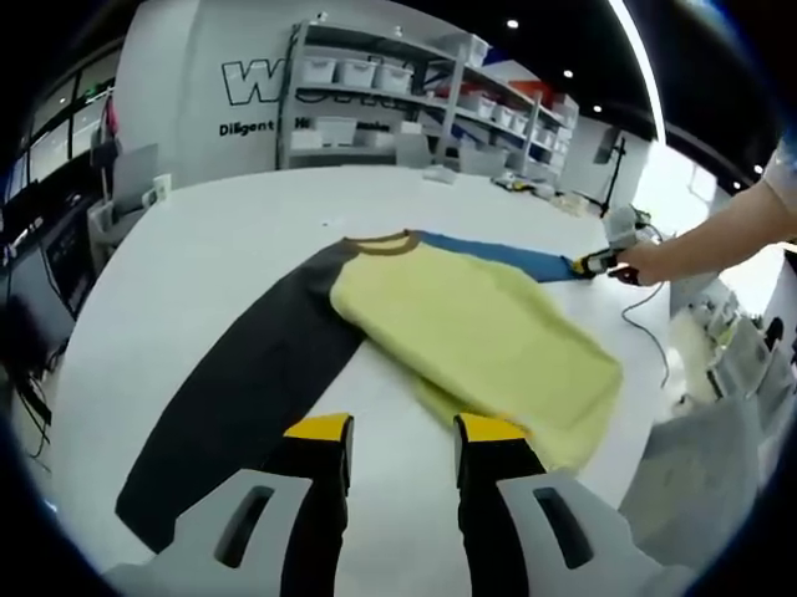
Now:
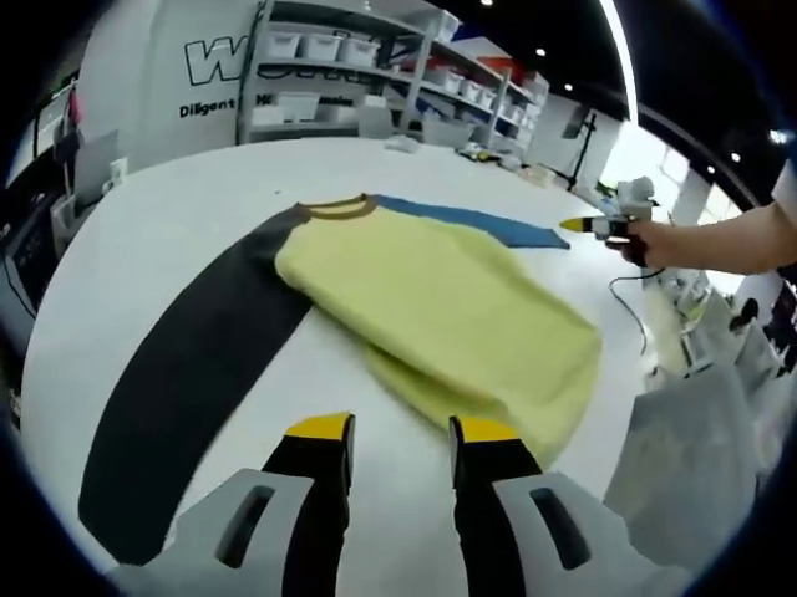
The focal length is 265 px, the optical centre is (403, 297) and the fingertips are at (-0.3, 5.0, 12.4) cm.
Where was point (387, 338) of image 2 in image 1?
[435, 372]
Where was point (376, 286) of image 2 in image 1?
[422, 322]
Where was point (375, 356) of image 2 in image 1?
[424, 387]
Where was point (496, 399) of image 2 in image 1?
[524, 426]
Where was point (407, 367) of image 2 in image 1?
[452, 397]
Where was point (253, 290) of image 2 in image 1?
[309, 321]
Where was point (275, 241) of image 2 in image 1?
[328, 276]
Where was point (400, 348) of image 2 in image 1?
[445, 381]
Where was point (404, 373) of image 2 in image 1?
[449, 403]
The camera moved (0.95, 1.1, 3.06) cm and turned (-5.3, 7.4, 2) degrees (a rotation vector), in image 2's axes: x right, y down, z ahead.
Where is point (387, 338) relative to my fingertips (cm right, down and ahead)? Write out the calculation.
In image 1: (435, 372)
Lens distortion: too large to triangulate
Depth by eye ≈ 18.2 cm
Right of the camera = (x - centre x) · depth / focal length = (387 - 403) · 18.2 / 265 = -1.1 cm
Down from the camera = (y - centre y) · depth / focal length = (338 - 297) · 18.2 / 265 = 2.8 cm
From the fingertips = (right, down, depth) - fingertips = (-1.1, 2.8, 18.2) - (-0.3, 5.0, 12.4) = (-0.8, -2.2, 5.8) cm
Between the fingers? no
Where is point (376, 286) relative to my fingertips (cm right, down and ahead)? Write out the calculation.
In image 1: (422, 322)
Lens distortion: small
With the camera's turn undone = (422, 322) rotated by (5.3, -7.4, -2) degrees = (388, 297)
Disparity in x = 388 - 376 = 12 px
Pixels from centre = 388 - 403 = -15 px
Depth = (focal length · move right - pixels from centre · move ahead) / disparity = (265 · 0.95 - (-15) · 3.06) / 12 = (251.75 - (-45.9)) / 12 = 297.65 / 12 = 24.8 cm
Right of the camera = (x - centre x) · depth / focal length = (376 - 403) · 24.8 / 265 = -2.5 cm
Down from the camera = (y - centre y) · depth / focal length = (286 - 297) · 24.8 / 265 = -1.0 cm
From the fingertips = (right, down, depth) - fingertips = (-2.5, -1.0, 24.8) - (-0.3, 5.0, 12.4) = (-2.2, -6.0, 12.4) cm
Between the fingers? no
